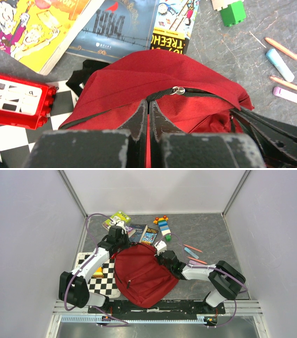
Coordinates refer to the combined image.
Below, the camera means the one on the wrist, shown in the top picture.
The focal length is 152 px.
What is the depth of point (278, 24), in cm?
39.8
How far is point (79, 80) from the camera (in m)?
0.251
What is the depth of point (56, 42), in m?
0.207
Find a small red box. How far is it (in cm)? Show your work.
Location: (22, 101)
Opposite edges: (17, 126), (28, 80)
Size in the image = sqrt((28 - 17)^2 + (126 - 80)^2) = 47 px
Actual size ≈ 6.8 cm
Distance from the camera = focal length * actual size / size in the image = 152 * 6.8 / 47 = 22.0 cm
